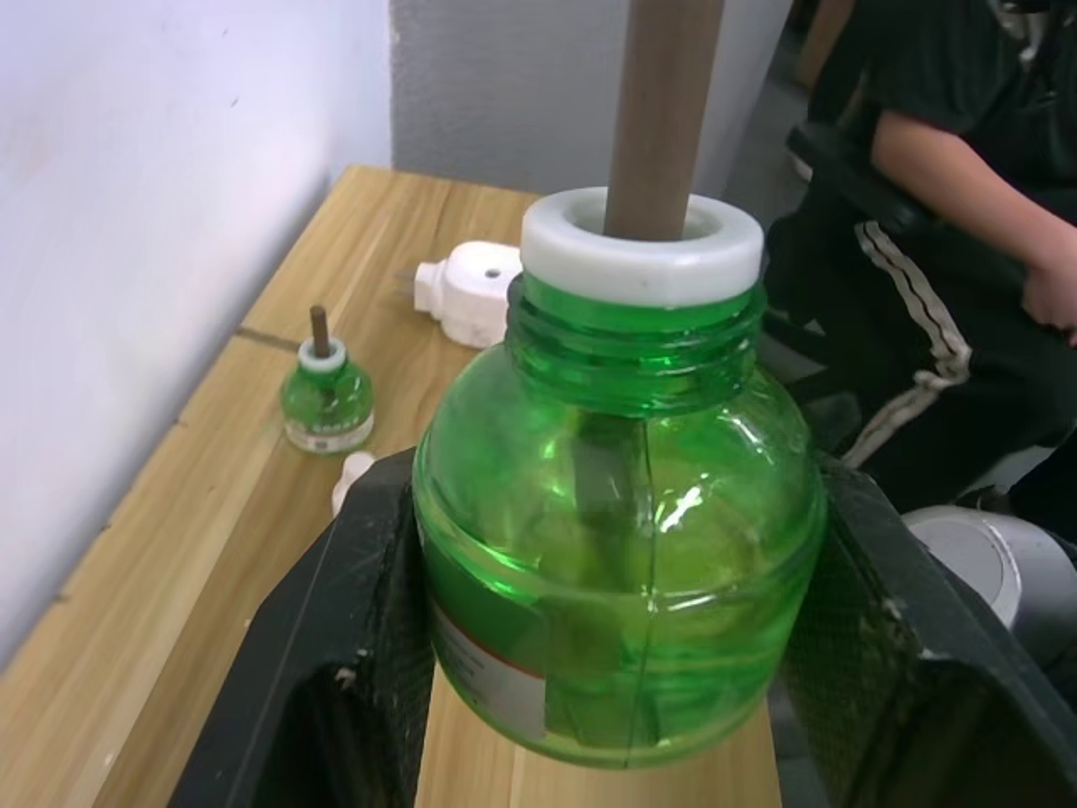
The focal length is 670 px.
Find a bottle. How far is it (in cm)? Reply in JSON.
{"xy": [623, 500], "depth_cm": 6.3}
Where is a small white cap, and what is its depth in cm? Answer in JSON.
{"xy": [339, 354], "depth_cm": 30.5}
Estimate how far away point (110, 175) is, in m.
0.267
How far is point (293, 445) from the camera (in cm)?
31.4
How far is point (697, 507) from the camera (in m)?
0.064
